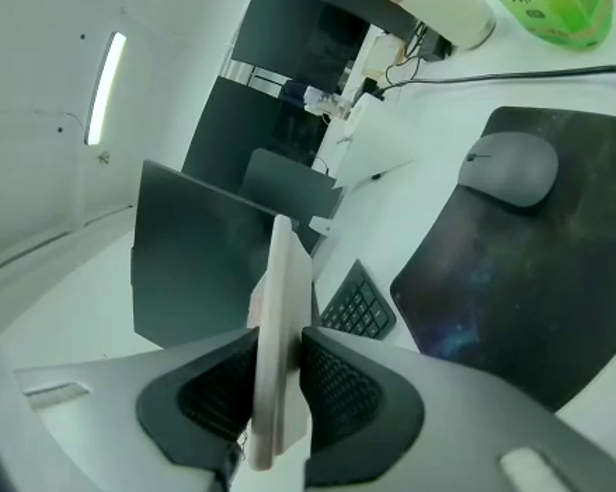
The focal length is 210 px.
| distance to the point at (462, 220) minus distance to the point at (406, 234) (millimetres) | -80 |
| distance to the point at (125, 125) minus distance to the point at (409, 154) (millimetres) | 1728 |
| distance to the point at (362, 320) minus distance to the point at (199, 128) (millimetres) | -249 |
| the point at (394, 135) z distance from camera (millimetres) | 292 |
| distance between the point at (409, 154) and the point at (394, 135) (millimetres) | 39 |
